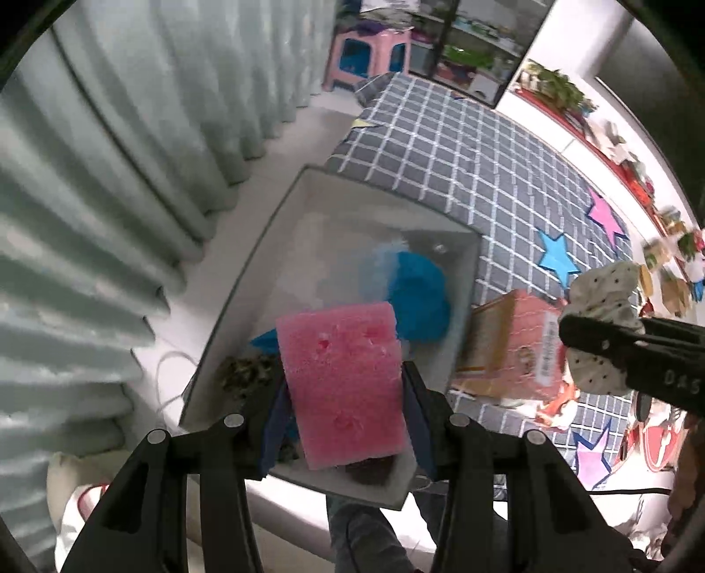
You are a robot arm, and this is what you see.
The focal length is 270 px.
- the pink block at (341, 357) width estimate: 44 millimeters
